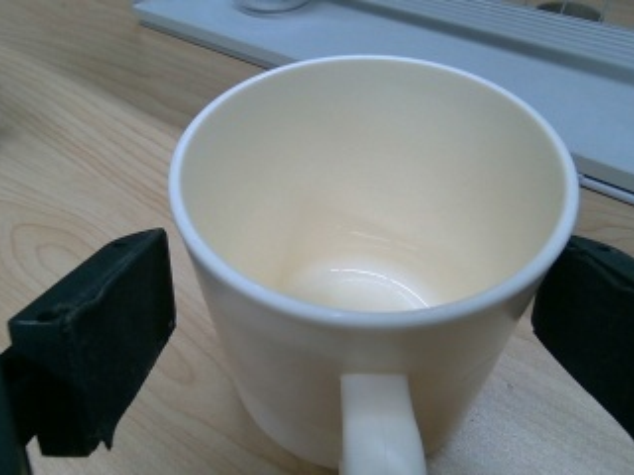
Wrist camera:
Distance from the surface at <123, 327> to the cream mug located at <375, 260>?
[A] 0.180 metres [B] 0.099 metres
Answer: [B]
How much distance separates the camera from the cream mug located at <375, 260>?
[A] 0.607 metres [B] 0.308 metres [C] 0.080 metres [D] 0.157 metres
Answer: [D]
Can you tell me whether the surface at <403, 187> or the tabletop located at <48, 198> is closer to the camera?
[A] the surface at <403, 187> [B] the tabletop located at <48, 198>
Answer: [A]
